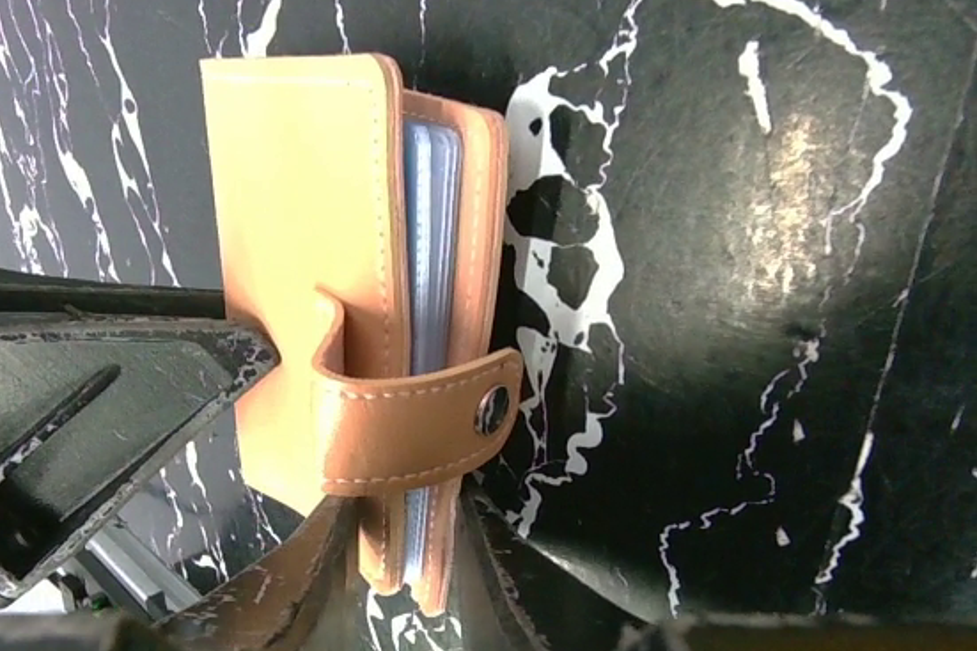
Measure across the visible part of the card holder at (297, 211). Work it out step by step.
Physical size: about 10.0 cm
Edges: (351, 56), (384, 592)
Size in the image = sqrt((384 - 351)^2 + (592 - 56)^2) = 537 px
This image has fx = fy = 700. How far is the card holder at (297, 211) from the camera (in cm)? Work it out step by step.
Distance from the camera = focal length * physical size / size in the image = 700 * 10.0 / 537 = 13.0 cm
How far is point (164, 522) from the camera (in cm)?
31.3
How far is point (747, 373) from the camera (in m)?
0.099
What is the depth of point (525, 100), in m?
0.111
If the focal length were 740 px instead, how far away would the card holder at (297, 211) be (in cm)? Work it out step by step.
Distance from the camera = focal length * physical size / size in the image = 740 * 10.0 / 537 = 13.8 cm
